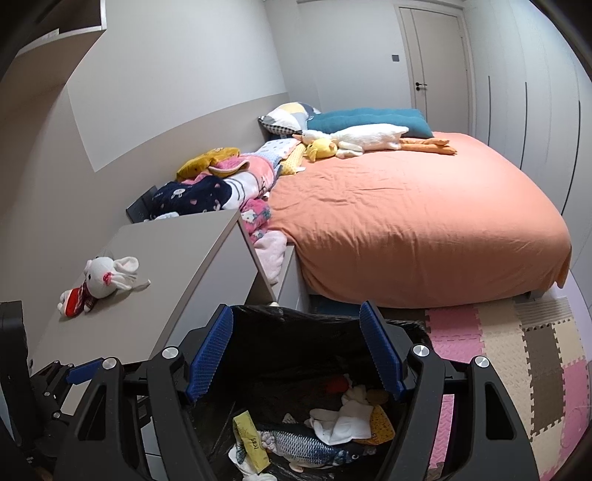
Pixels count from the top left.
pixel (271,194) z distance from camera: 111.4 cm
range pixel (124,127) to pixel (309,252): 85.5 cm
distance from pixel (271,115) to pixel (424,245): 155.6 cm
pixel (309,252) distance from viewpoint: 85.1 cm
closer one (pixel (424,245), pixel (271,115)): pixel (424,245)
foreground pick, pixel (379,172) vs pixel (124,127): pixel (124,127)
